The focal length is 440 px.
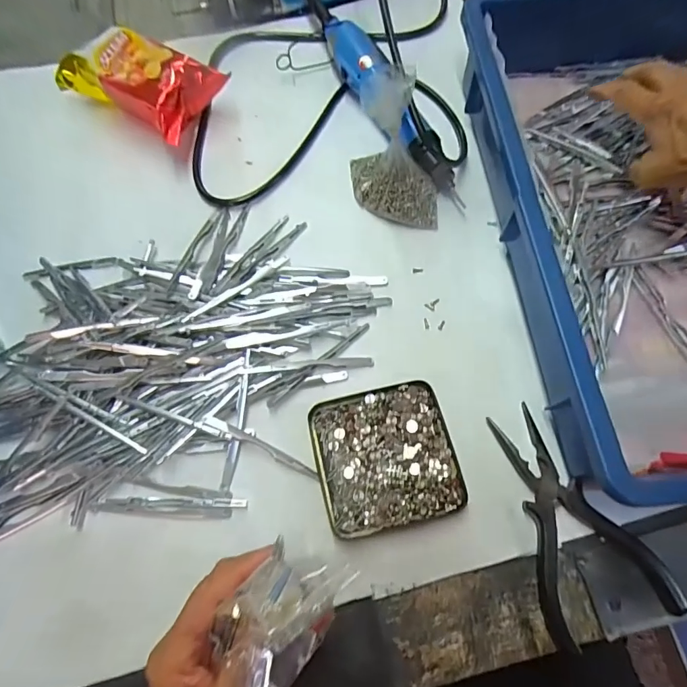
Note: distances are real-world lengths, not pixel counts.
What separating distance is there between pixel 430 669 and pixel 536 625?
0.076m

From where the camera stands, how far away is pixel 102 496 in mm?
310

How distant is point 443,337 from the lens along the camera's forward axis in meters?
0.355

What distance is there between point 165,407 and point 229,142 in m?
0.265

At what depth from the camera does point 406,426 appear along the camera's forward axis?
0.321 meters

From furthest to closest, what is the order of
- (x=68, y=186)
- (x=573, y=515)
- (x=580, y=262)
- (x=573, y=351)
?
(x=68, y=186) → (x=580, y=262) → (x=573, y=515) → (x=573, y=351)

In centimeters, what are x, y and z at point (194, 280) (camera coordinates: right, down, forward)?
(-12.2, -5.2, 35.7)

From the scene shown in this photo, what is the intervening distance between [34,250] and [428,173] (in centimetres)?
42.6

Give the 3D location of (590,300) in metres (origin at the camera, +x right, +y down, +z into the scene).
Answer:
(0.197, -0.034, 0.347)

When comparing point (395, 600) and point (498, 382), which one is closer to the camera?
point (395, 600)

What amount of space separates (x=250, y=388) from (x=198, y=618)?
15.0cm

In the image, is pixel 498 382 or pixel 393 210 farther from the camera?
pixel 393 210

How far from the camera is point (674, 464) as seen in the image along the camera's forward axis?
295 mm

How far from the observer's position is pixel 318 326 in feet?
1.143

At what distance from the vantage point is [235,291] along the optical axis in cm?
35.4

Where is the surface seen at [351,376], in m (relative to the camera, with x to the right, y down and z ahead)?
(0.006, 0.026, 0.343)

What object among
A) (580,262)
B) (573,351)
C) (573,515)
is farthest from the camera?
(580,262)

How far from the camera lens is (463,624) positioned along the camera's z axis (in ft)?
0.937

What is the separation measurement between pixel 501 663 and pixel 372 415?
0.176m

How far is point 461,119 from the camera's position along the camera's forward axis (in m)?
0.434

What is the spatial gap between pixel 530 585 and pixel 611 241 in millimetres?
283

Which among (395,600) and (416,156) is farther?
(416,156)

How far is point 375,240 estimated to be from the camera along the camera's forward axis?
387 millimetres
